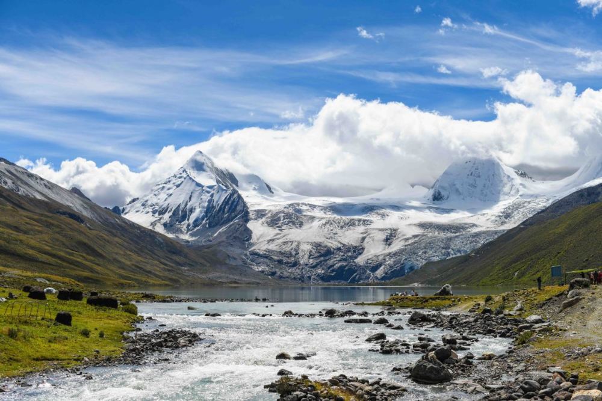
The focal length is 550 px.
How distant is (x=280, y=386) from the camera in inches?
1518

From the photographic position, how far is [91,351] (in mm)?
50500

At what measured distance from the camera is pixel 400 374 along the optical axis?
147 ft

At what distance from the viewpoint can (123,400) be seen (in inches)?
1433

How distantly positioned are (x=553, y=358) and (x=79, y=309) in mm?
61515

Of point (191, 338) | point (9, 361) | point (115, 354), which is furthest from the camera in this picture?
point (191, 338)

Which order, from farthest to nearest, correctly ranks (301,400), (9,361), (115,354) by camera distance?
(115,354), (9,361), (301,400)

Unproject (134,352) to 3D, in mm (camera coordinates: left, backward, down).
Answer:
(16231, -53312, 14851)

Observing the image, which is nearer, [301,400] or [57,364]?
[301,400]

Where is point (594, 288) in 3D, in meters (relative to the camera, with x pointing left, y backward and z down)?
(-38.38, -71.50, 11.49)

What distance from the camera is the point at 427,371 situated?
4169 centimetres

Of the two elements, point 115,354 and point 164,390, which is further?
point 115,354

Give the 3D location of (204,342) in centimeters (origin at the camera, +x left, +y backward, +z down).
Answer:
(1144, -6475, 1683)

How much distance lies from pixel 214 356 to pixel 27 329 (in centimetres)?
1728

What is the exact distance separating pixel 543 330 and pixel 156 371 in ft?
131

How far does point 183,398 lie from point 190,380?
17.1ft

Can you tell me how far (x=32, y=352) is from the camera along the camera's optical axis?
4516cm

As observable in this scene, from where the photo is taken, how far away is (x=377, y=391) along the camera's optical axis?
3784cm

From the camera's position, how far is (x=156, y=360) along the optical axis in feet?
166

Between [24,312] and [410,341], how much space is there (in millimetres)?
43492

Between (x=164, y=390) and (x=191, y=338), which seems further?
(x=191, y=338)

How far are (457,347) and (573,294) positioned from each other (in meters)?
24.8

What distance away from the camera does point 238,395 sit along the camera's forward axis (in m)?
38.5
